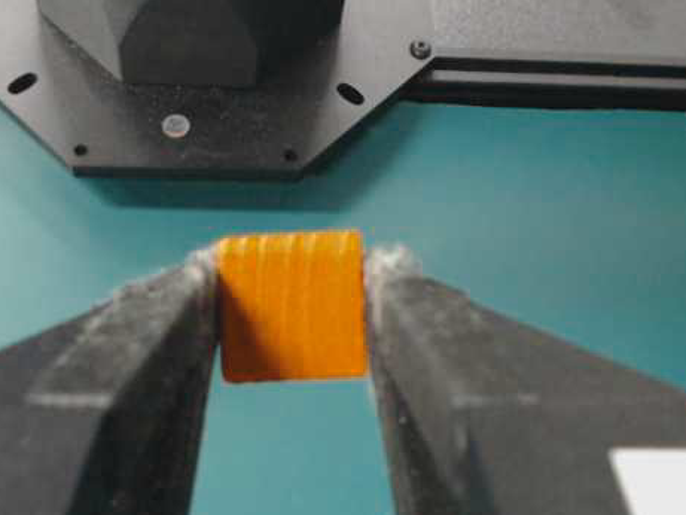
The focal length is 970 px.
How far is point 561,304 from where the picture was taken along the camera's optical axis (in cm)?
36.9

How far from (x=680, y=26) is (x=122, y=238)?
0.283 m

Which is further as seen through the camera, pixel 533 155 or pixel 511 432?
pixel 533 155

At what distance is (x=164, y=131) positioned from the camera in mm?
363

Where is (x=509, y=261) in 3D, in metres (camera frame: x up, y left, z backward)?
(-0.001, -0.064, -0.376)

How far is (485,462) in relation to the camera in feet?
0.277

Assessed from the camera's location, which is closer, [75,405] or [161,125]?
[75,405]

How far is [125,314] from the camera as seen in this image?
0.121m

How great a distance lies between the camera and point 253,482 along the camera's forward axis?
31.6cm

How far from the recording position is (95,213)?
36.2 cm

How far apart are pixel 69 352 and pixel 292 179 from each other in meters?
0.270

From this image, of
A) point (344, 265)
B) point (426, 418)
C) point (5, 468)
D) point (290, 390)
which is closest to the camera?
point (5, 468)

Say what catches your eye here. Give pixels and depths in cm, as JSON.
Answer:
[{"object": "block", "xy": [292, 302], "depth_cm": 14.2}]

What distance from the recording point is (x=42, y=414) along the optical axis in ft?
0.282

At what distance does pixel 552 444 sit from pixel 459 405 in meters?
0.014

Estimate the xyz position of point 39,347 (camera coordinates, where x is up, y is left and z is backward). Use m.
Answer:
(-0.010, 0.034, -0.106)

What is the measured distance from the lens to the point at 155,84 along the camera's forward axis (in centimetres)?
37.2

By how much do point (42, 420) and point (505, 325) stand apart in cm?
5.8
